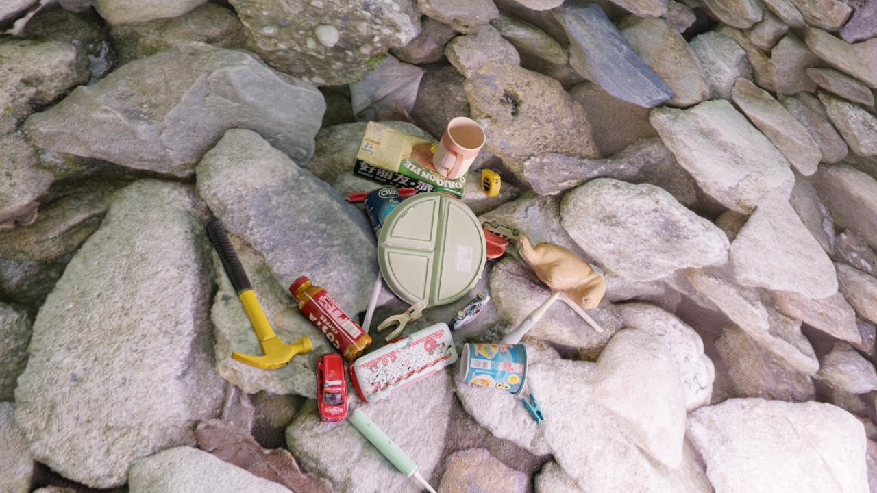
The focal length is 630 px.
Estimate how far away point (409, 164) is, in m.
1.329
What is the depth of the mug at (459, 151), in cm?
129.9
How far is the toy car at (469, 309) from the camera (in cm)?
123.0
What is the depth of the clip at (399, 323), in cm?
118.5
